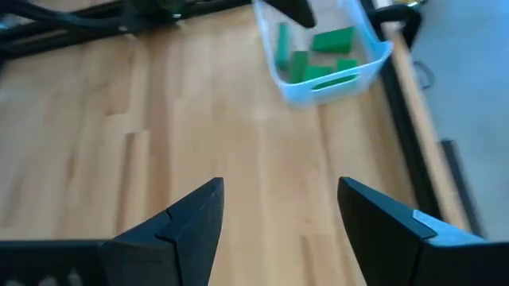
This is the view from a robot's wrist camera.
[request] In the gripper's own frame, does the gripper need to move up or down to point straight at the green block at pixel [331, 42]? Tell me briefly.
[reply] Move the gripper up.
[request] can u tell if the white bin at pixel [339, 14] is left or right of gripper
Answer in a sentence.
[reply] To bring the tool in line with the white bin at pixel [339, 14], nudge it right.
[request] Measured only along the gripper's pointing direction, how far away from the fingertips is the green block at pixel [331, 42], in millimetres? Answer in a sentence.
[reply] The forward distance from the fingertips along the gripper's pointing direction to the green block at pixel [331, 42] is 323 millimetres.
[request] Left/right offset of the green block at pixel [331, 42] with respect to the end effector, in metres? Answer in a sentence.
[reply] Seen from the wrist camera, the green block at pixel [331, 42] is offset from the fingertips by 0.098 metres to the right.
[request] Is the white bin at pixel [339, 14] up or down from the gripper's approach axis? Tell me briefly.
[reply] Move the gripper up.
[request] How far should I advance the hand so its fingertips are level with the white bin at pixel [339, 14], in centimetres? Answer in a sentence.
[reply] The forward offset of the white bin at pixel [339, 14] from the gripper's fingertips along the approach axis is 37.2 centimetres.
